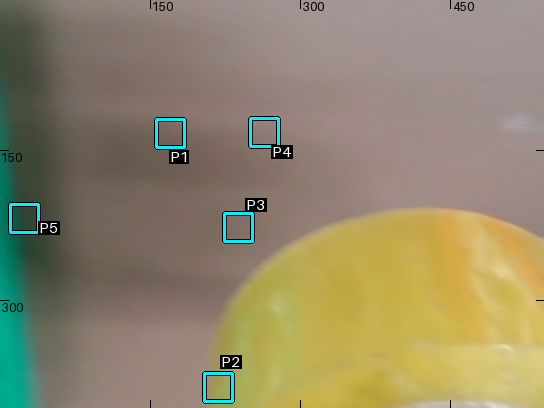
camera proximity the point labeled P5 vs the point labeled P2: point labeled P2
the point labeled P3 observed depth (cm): 39.9
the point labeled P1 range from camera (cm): 37.4
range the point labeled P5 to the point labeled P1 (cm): 10.3
